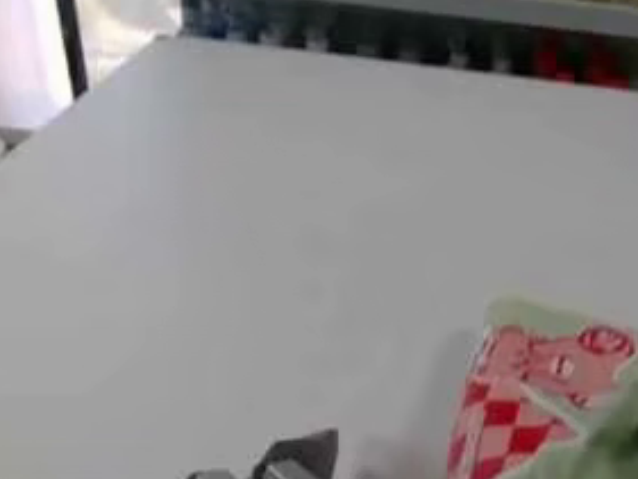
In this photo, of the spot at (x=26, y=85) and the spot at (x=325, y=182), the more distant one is the spot at (x=26, y=85).
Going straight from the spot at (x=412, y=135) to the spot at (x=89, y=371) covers 0.24 m.
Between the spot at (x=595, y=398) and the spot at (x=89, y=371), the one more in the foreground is the spot at (x=595, y=398).
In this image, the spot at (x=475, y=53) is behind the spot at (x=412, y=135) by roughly 0.77 m.
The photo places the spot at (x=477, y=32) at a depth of 1.23 m.
